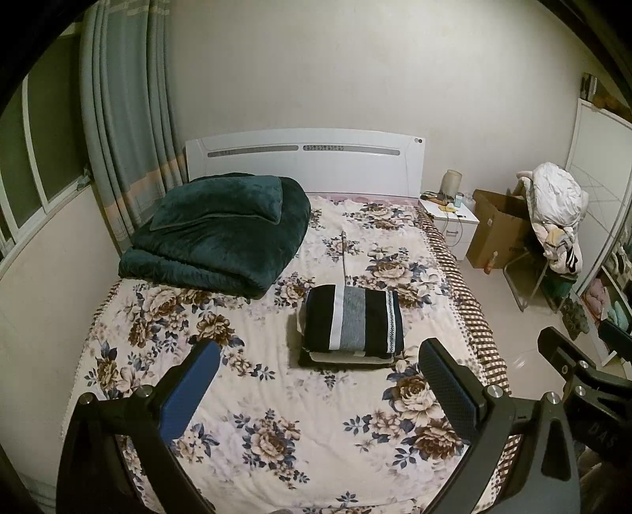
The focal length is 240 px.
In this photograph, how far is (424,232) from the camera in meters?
1.291

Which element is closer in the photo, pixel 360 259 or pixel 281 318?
pixel 281 318

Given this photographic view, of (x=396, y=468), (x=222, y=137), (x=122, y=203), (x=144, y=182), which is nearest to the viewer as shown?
(x=396, y=468)

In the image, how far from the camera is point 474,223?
149.9 centimetres

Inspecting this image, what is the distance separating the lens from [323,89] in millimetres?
1285

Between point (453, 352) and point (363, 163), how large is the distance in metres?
1.350

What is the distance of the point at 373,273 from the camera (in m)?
1.044

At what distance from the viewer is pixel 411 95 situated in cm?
125.9

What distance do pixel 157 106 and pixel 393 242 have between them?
177.6cm

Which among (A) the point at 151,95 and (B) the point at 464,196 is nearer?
(A) the point at 151,95

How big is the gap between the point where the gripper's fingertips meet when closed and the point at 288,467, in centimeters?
59.8

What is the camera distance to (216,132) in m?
1.473

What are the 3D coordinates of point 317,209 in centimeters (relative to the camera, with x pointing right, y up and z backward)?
(0.7, 36.8, -146.5)

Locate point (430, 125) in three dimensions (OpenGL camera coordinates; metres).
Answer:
(0.827, 1.042, -1.384)

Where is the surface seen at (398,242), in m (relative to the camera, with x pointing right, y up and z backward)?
(0.432, 0.136, -1.210)

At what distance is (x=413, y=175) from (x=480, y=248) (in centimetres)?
82.8

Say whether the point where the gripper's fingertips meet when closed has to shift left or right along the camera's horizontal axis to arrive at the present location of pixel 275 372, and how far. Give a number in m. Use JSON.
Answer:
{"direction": "left", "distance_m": 0.128}

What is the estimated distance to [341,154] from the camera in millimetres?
1541

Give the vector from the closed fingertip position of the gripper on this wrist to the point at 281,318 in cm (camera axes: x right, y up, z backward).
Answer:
(-12.7, -14.5, -72.4)

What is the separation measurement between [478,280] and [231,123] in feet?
7.432

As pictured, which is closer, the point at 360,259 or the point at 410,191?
the point at 360,259

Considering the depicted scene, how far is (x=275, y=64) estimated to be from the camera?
1.160 meters

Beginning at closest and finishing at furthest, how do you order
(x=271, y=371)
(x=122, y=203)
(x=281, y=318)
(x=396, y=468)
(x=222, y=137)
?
1. (x=396, y=468)
2. (x=271, y=371)
3. (x=281, y=318)
4. (x=122, y=203)
5. (x=222, y=137)

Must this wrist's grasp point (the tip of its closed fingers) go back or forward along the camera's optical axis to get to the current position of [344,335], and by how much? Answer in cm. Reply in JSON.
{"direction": "forward", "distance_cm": 51.1}

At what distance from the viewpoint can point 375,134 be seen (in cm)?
145.1

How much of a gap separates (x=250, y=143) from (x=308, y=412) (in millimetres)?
1651

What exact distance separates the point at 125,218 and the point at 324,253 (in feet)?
3.896
